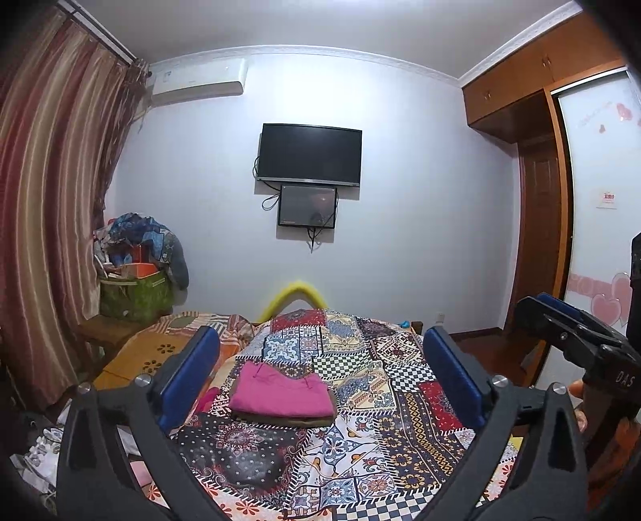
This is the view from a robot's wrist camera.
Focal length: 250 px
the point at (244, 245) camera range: 172.1 cm
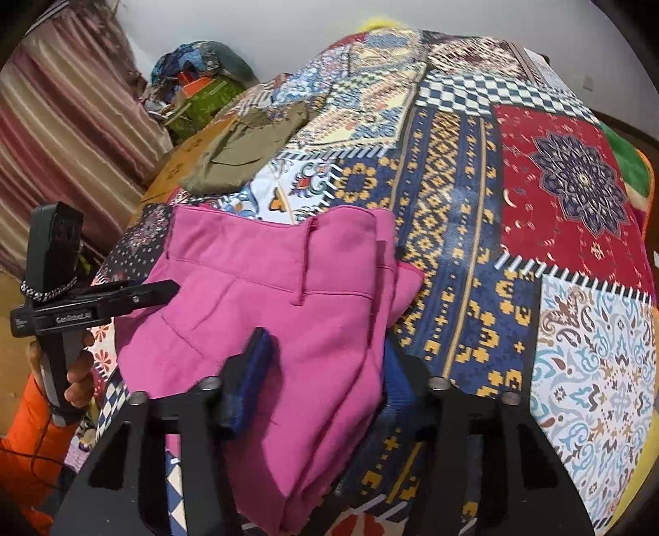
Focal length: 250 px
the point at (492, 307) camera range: 12.6 cm
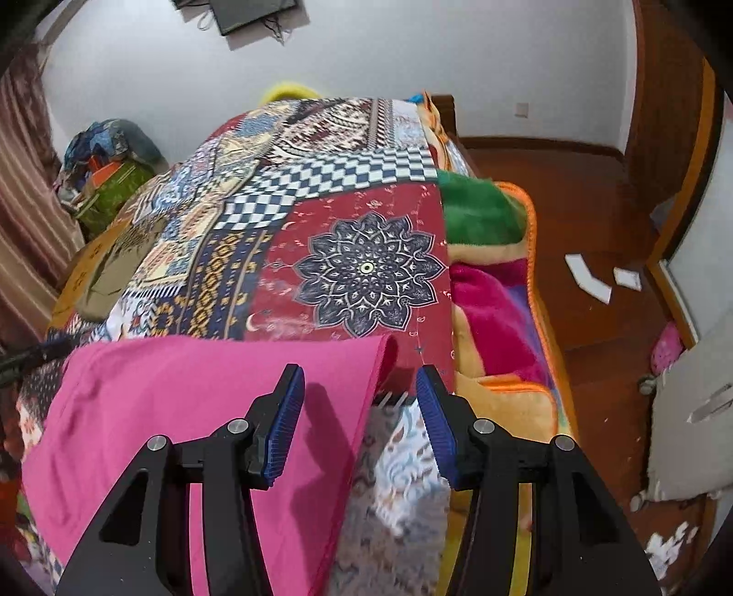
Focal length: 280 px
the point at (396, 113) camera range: 41.4 cm
